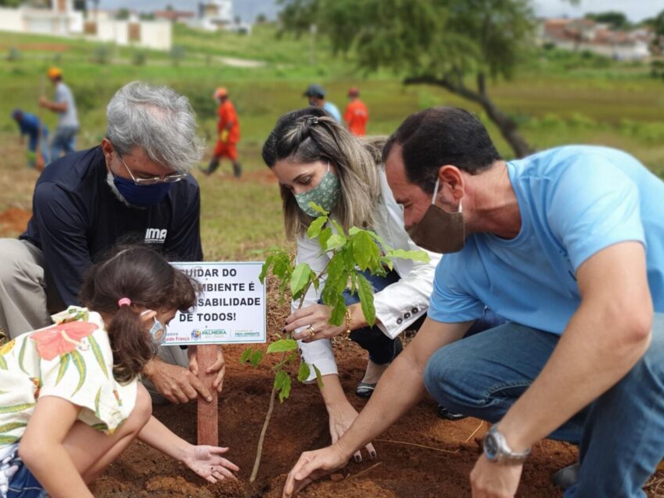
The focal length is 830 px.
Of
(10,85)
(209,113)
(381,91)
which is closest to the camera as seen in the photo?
(209,113)

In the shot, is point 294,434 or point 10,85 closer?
point 294,434

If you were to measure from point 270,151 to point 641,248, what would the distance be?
54.8 inches

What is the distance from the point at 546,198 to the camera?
2.03 m

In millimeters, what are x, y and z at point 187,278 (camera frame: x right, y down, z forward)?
(-418, 87, 2387)

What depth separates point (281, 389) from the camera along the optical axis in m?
2.90

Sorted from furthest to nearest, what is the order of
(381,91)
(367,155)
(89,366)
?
(381,91) → (367,155) → (89,366)

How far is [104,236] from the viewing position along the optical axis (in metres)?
3.05

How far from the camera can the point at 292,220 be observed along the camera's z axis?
9.70ft

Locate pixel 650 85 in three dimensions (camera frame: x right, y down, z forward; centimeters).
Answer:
(1372, -704, 3675)

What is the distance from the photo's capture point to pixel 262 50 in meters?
63.7

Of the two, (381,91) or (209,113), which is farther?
(381,91)

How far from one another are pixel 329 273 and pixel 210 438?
879mm

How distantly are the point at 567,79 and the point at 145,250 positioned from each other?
3873 cm

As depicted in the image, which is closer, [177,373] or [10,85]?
[177,373]

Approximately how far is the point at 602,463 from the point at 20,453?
1372 mm

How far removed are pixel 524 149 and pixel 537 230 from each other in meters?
15.7

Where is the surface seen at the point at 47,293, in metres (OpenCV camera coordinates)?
(-1.10, 0.17, 3.17)

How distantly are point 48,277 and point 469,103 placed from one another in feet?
111

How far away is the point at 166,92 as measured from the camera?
2901 millimetres

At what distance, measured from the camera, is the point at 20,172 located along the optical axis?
12500mm

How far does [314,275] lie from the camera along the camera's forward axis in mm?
2460

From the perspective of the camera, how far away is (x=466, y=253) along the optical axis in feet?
7.83
